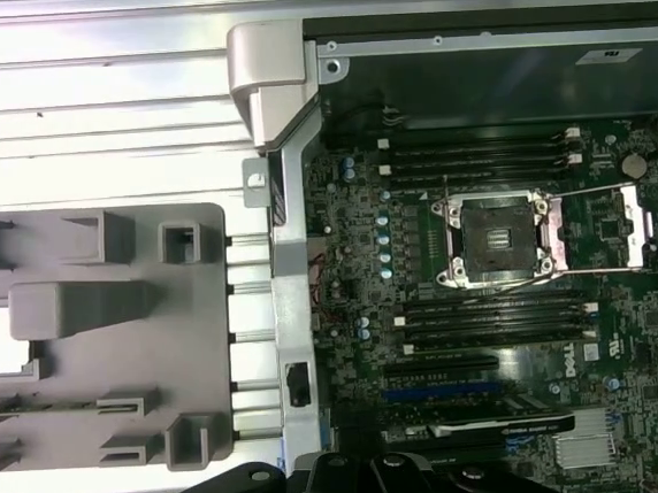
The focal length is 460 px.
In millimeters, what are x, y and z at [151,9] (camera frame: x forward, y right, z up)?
(388, -151, 201)

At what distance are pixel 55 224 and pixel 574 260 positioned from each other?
0.419 metres

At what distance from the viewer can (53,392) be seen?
0.360 meters

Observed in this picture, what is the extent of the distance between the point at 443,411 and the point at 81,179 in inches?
13.27

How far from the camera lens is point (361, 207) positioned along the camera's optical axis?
36.1 centimetres

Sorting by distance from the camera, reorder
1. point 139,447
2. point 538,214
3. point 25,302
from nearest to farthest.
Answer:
point 25,302
point 139,447
point 538,214

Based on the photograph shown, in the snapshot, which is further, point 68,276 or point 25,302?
point 68,276

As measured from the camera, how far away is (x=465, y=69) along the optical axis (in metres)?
0.247

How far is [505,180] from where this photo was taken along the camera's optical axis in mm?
363

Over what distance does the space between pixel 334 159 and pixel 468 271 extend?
0.138 metres

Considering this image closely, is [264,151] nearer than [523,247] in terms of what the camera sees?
Yes

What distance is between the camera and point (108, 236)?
336 mm

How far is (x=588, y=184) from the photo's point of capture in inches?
14.40

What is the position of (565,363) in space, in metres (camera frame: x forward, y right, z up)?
(0.357, 0.188, -0.093)

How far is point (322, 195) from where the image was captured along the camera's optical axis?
14.23 inches

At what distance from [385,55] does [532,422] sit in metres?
0.235

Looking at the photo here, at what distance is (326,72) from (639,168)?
288mm

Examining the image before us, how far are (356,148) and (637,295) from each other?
0.836 ft

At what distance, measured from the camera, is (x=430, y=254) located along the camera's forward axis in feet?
1.181

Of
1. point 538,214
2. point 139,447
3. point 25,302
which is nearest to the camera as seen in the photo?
point 25,302

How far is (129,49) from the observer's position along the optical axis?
0.385m

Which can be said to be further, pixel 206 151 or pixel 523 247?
pixel 206 151

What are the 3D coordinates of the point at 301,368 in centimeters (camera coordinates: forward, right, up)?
(20.5, -1.2, -5.5)
